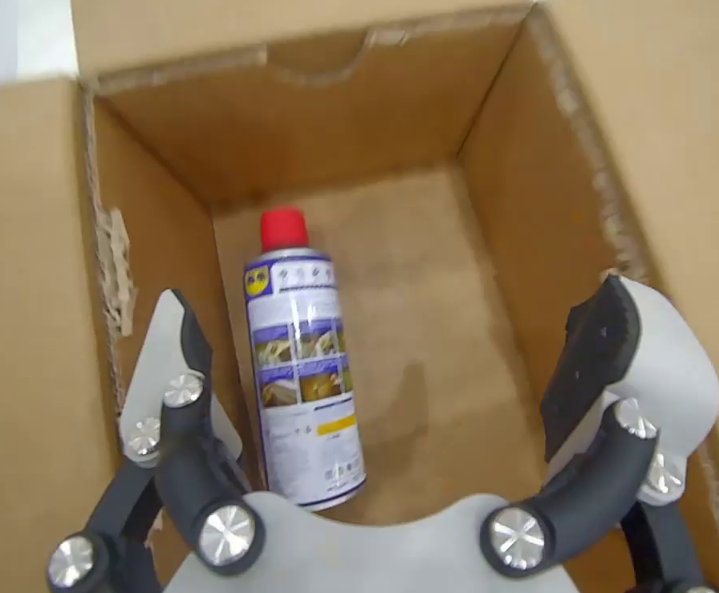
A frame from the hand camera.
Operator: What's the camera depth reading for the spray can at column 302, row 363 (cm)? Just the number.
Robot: 24.1
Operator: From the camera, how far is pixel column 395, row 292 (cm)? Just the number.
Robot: 31.2
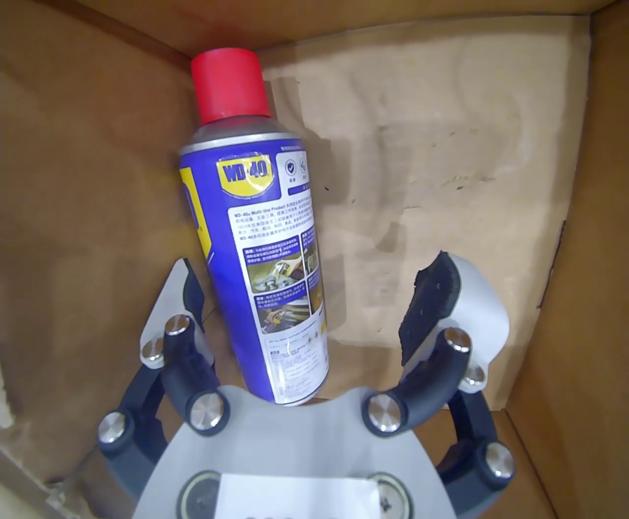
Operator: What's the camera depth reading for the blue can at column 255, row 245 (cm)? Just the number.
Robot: 10.5
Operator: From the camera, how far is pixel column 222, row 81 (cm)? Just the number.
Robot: 9.5
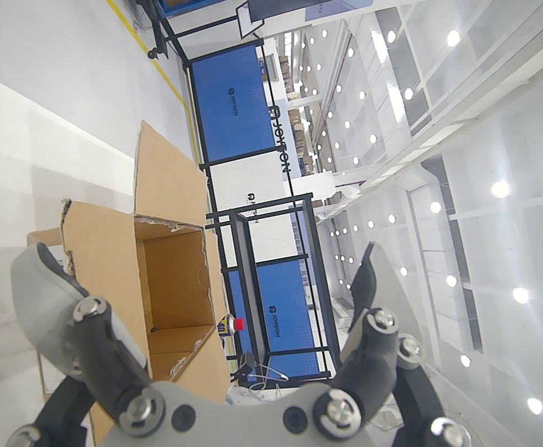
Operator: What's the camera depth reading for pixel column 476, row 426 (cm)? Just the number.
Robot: 412.2
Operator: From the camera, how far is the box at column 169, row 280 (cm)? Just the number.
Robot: 58.8
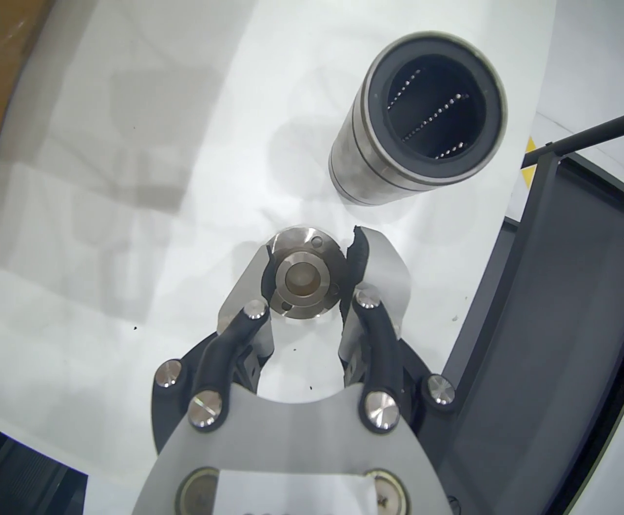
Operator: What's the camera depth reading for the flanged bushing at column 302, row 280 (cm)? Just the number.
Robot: 12.9
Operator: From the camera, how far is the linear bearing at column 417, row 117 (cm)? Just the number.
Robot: 10.4
